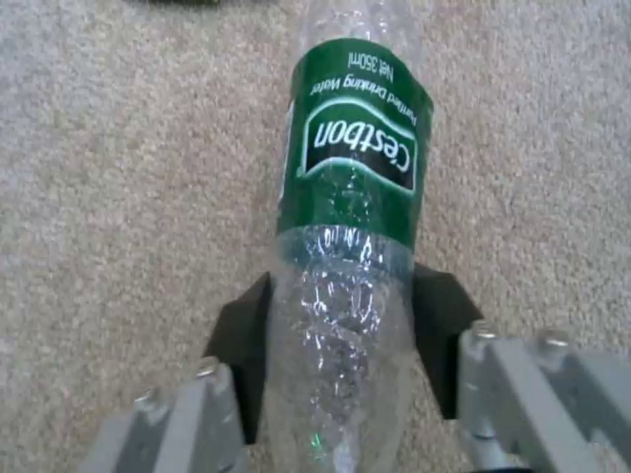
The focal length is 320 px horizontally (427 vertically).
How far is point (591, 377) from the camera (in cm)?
6.3
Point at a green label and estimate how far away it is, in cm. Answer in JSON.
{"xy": [360, 112], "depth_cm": 9.9}
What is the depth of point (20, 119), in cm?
16.8
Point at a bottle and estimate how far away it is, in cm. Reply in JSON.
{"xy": [340, 345], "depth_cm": 9.1}
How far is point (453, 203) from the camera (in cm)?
16.7
